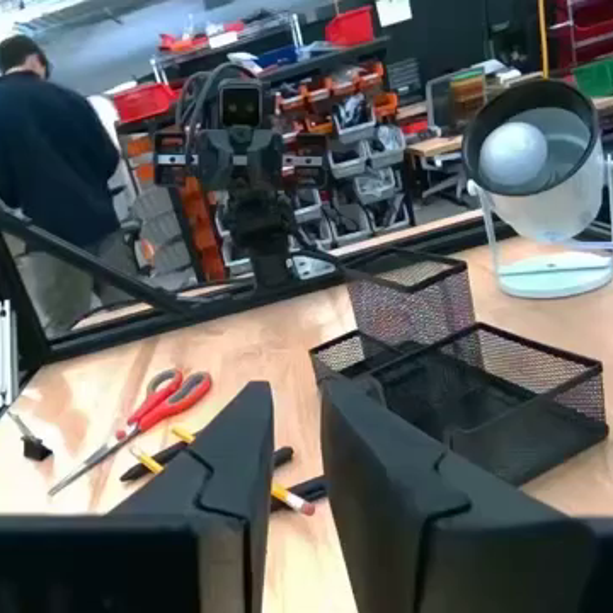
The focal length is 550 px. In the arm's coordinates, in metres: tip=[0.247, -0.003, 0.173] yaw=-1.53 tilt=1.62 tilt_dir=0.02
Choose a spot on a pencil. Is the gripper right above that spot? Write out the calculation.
Pencil: at (295, 503)
Going straight down, the gripper lands: below the picture
Error right in the picture: about -0.024 m
Error up in the picture: about 0.193 m
Picture right, in the arm's axes = (cos(yaw), sin(yaw)) = (cos(-1.53), sin(-1.53)) = (0.041, -0.999)
Picture up, in the arm's axes = (-sin(yaw), cos(yaw)) = (0.999, 0.041)
Move = error right * picture right + error up * picture up = -0.024 * (0.041, -0.999) + 0.193 * (0.999, 0.041) = (0.192, 0.032) m
New position = tip + move = (0.247, -0.003) + (0.192, 0.032) = (0.439, 0.029) m
Distance to move = sqrt(0.192^2 + 0.032^2) = 0.195 m
Lined up (within 0.02 m)? 0.195 >= 0.02, so no
